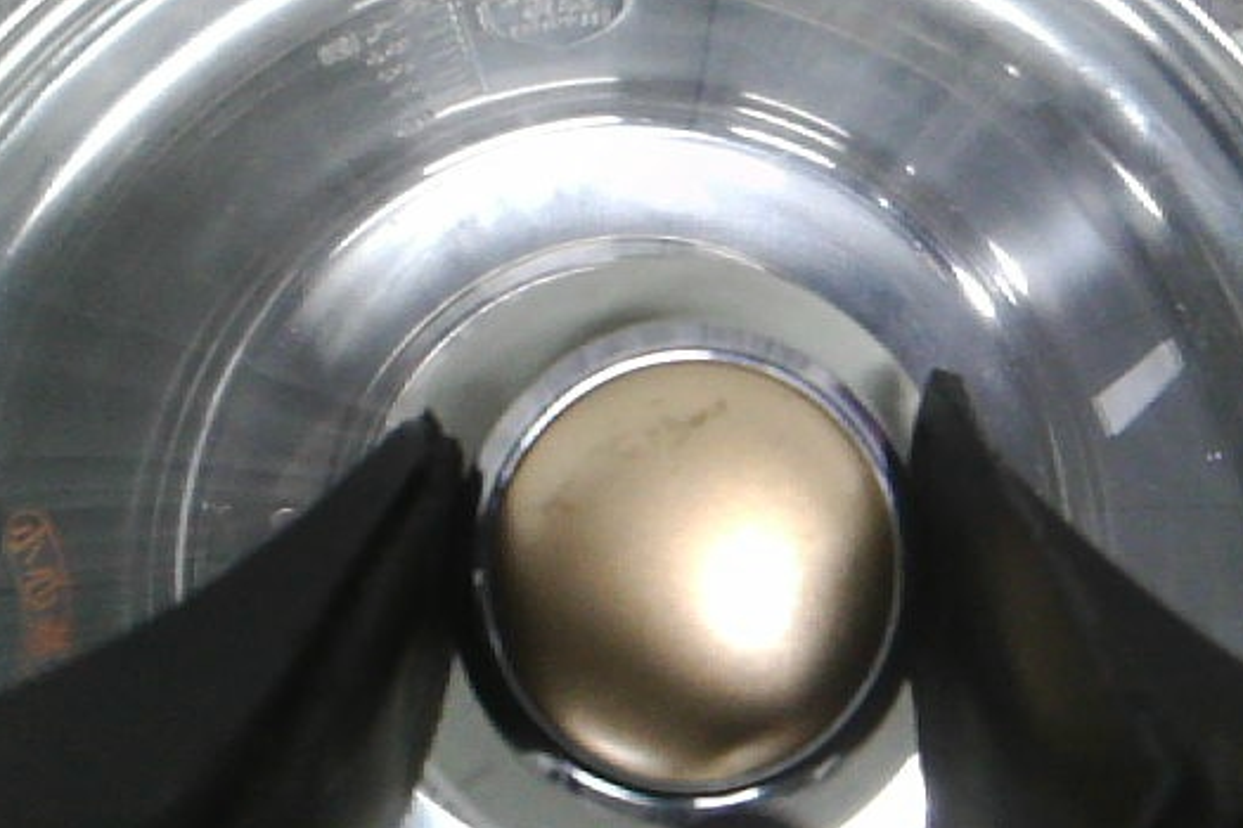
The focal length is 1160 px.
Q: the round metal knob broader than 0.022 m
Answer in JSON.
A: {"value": true}
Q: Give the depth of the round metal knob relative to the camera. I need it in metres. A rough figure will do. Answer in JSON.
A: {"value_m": 0.10}
